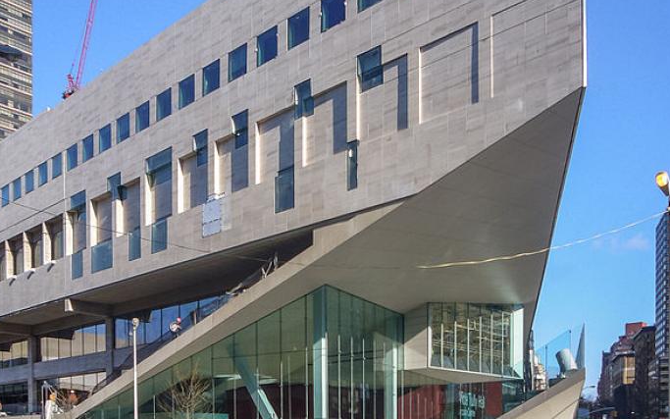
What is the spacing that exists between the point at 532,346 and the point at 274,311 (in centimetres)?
2180

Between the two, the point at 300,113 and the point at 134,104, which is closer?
the point at 300,113

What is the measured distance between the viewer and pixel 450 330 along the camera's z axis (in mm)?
40703

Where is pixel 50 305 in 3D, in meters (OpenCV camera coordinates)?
(-15.75, 5.32, 49.14)

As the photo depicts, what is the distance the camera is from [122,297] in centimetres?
4603

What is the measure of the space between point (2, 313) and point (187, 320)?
2421 cm

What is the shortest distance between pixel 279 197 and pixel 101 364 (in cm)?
2214

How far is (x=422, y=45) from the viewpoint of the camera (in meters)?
28.0

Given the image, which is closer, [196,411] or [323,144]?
[323,144]

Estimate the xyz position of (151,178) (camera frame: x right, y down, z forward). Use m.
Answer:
(-8.32, -1.43, 40.11)

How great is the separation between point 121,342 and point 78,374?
228 inches

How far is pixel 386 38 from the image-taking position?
96.2ft

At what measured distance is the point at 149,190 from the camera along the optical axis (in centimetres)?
3999

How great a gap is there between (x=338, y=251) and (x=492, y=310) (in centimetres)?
1606

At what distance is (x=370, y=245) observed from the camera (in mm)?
30354

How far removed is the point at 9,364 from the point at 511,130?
4755cm

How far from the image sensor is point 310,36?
32.2 m

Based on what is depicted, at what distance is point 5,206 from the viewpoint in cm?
5503

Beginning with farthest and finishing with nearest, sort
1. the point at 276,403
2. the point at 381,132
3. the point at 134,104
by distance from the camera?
the point at 134,104 > the point at 276,403 > the point at 381,132

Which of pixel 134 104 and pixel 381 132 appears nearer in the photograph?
pixel 381 132

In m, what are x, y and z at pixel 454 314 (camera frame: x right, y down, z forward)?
(5.58, 4.89, 40.97)

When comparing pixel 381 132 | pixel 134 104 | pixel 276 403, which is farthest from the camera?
pixel 134 104

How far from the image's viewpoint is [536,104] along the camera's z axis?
2439cm
